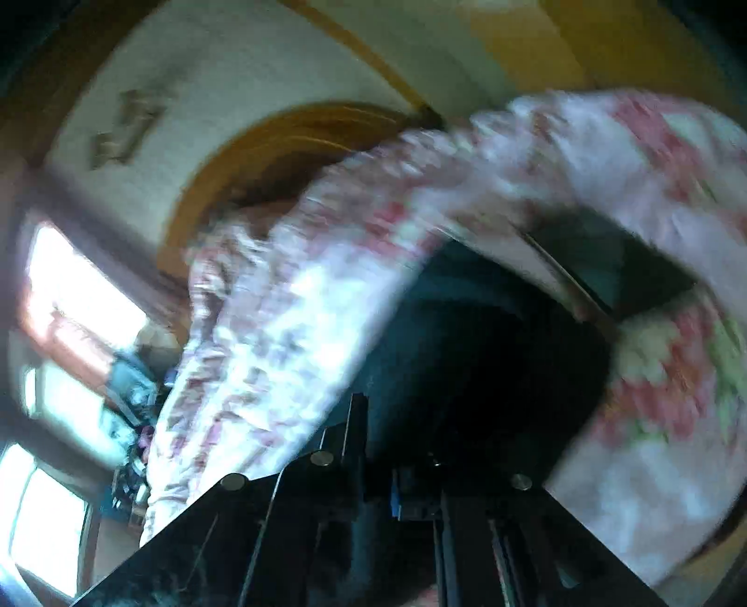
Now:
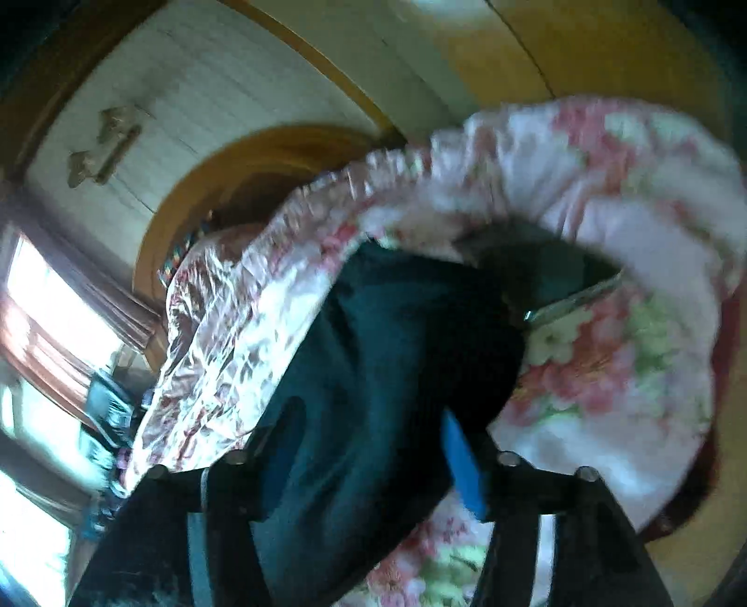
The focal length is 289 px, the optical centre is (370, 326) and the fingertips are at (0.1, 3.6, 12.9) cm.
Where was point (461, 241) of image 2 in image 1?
[527, 230]
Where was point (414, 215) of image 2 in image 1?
[472, 199]
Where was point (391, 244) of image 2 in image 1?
[452, 229]
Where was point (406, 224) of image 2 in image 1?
[465, 207]
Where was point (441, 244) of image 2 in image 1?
[508, 232]
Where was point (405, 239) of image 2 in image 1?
[466, 224]
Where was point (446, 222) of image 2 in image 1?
[509, 209]
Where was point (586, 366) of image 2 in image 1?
[674, 388]
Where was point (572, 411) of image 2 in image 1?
[659, 434]
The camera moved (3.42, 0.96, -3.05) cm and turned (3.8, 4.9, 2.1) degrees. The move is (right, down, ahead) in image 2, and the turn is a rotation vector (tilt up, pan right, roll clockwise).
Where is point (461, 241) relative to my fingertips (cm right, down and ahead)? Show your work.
Match in image 1: (527, 230)
Lens distortion: too large to triangulate
Depth by eye ≈ 29.3 cm
Right of the camera ≈ 9.9 cm
Down from the camera ≈ -9.3 cm
From the fingertips = (right, down, depth) − fingertips = (9.9, -9.3, 29.3) − (0.1, 3.6, 12.9) = (9.8, -12.9, 16.4) cm
Between the fingers? no
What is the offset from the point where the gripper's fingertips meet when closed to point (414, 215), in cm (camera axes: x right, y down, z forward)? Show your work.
Match in image 1: (472, 199)
Lens distortion: too large to triangulate
Depth by eye ≈ 32.4 cm
Right of the camera ≈ 5.2 cm
Down from the camera ≈ -13.3 cm
From the fingertips = (right, down, depth) − fingertips = (5.2, -13.3, 32.4) − (0.1, 3.6, 12.9) = (5.1, -16.9, 19.5) cm
Between the fingers? no
